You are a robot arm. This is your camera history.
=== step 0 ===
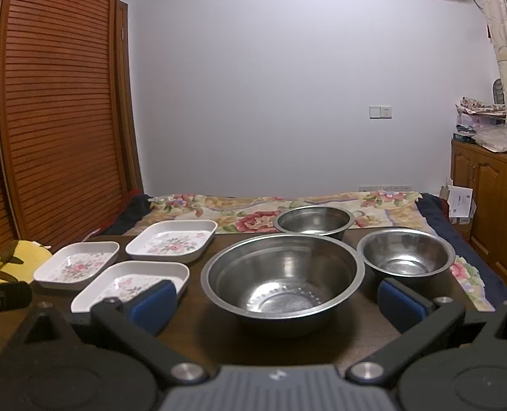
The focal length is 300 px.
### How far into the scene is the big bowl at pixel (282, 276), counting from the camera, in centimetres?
38.8cm

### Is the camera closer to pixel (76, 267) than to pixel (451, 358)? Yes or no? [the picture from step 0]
no

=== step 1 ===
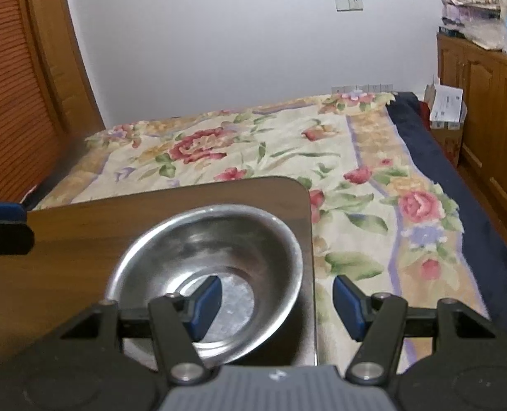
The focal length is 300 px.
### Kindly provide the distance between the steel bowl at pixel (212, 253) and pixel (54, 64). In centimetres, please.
224.0cm

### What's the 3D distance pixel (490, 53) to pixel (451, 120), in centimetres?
54.0cm

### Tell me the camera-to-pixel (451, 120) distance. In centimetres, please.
145.8cm

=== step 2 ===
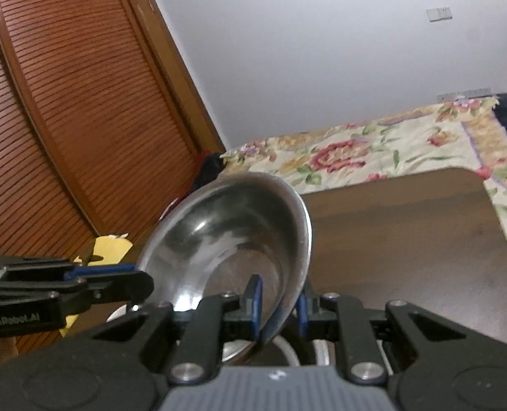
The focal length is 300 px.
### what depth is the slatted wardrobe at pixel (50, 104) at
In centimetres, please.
90.6cm

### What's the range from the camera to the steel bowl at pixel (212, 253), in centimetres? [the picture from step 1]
23.1cm

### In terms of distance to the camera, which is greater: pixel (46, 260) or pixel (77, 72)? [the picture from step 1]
pixel (77, 72)

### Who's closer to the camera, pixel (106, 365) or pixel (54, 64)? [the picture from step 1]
pixel (106, 365)

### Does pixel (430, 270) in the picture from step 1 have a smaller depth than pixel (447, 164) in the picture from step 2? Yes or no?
yes

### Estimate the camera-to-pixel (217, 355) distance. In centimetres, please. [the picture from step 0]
27.9cm

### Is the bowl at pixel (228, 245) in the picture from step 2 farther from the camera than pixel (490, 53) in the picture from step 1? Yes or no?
no

